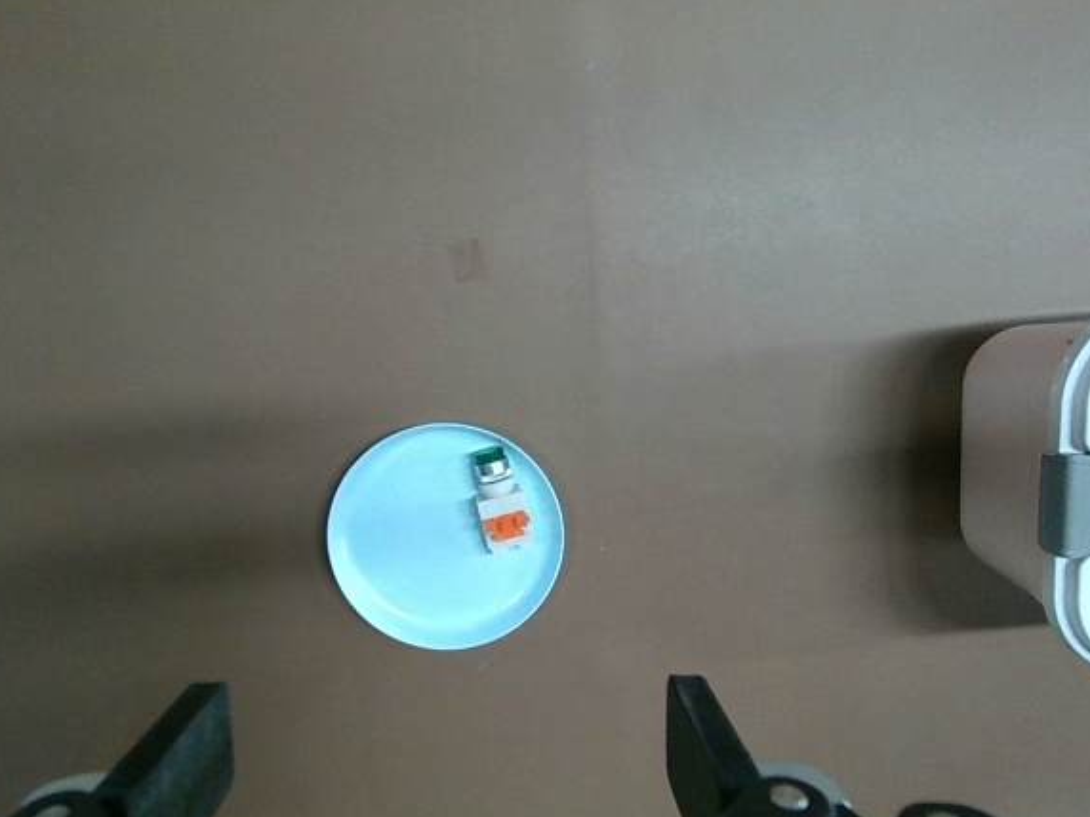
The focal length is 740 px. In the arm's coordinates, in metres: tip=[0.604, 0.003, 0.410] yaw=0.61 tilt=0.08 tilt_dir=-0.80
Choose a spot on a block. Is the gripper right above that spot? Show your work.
Block: at (502, 517)
Where the gripper would land: (479, 405)
Gap right in the image ≈ 0.016 m
Gap up in the image ≈ -0.081 m
Image right, in the arm's axes = (cos(yaw), sin(yaw)) = (cos(0.61), sin(0.61)) = (0.820, 0.573)
Image up, in the arm's axes = (-sin(yaw), cos(yaw)) = (-0.573, 0.820)
Move = gap right × image right + gap up × image up = 0.016 × (0.820, 0.573) + (-0.081) × (-0.573, 0.820) = (0.060, -0.057) m
Goal = tip + move = (0.604, 0.003) + (0.060, -0.057) = (0.664, -0.054) m
Distance to move = √(0.060² + (-0.057)²) = 0.083 m
Lined up (within 0.02 m)? 0.083 ≥ 0.02, so no
